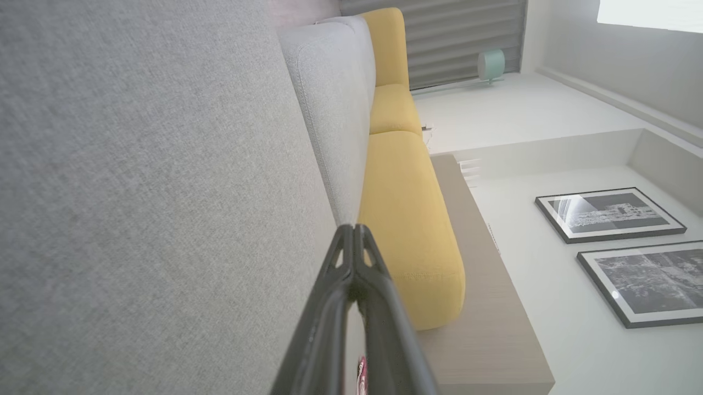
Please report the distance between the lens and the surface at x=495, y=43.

Its depth is about 319.7 centimeters.

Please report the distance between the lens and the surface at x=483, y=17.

Its depth is about 304.9 centimeters.

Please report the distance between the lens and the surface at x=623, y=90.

Its depth is about 214.0 centimeters.

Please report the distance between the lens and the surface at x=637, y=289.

Its depth is about 109.1 centimeters.

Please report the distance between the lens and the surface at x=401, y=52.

Its depth is about 252.8 centimeters.

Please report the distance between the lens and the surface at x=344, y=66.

Its depth is about 83.7 centimeters.

